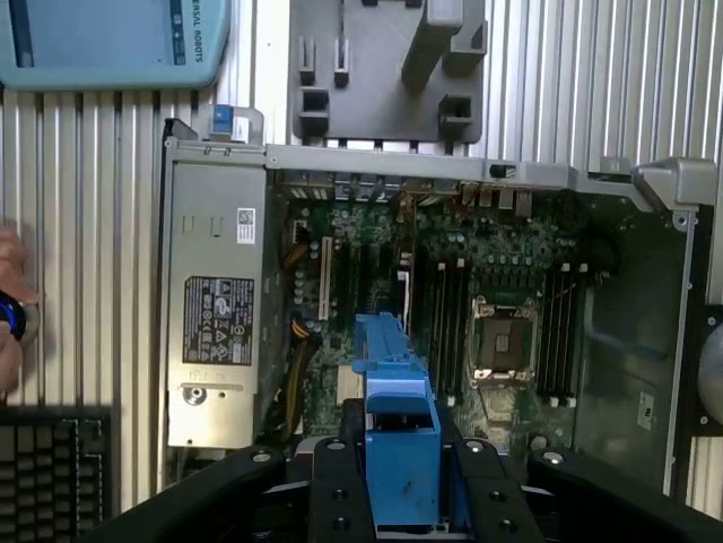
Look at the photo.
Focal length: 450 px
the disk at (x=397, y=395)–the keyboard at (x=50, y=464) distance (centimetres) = 49.8
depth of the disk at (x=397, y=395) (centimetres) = 12.7
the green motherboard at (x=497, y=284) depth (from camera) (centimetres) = 48.4
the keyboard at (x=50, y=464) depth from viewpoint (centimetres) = 45.9
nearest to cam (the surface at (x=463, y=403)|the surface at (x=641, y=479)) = surface at (x=641, y=479)
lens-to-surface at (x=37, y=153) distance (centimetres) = 47.8
